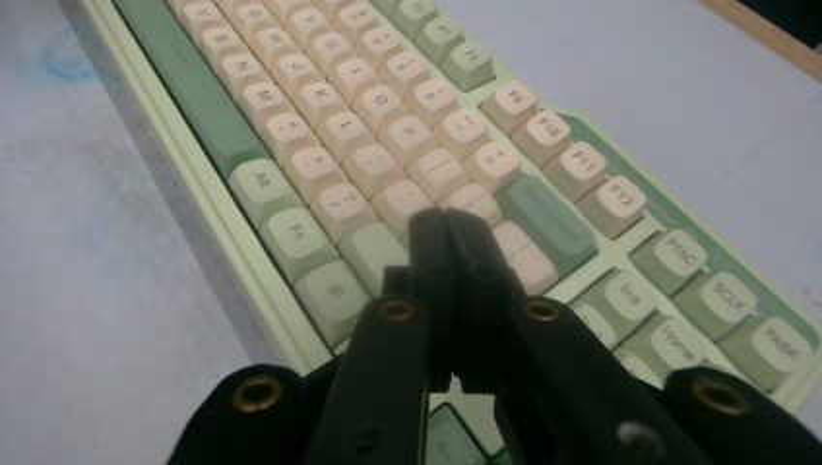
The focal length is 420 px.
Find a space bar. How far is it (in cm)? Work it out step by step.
Position in the image: (231, 146)
Edge pixels: (170, 92), (207, 67)
Size in pixels = √((207 - 170)² + (92 - 67)²) = 45 px
True size ≈ 1.7 cm
Depth = focal length × true size / size in pixels = 420 × 1.7 / 45 = 15.9 cm
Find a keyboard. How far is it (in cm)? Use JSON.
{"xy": [340, 119], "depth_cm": 15.9}
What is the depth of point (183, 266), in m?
0.15
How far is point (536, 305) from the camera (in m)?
0.07
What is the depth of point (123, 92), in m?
0.19
